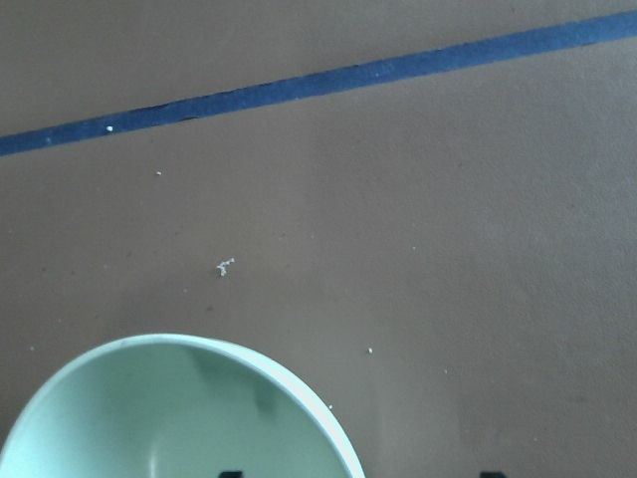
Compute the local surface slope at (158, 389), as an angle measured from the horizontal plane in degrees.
Around 57 deg.

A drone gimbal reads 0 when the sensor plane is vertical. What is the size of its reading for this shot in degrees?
Around 77 deg.

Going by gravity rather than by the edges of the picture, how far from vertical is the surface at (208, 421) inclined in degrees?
Around 82 deg.

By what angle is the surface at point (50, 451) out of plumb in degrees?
Around 27 deg.

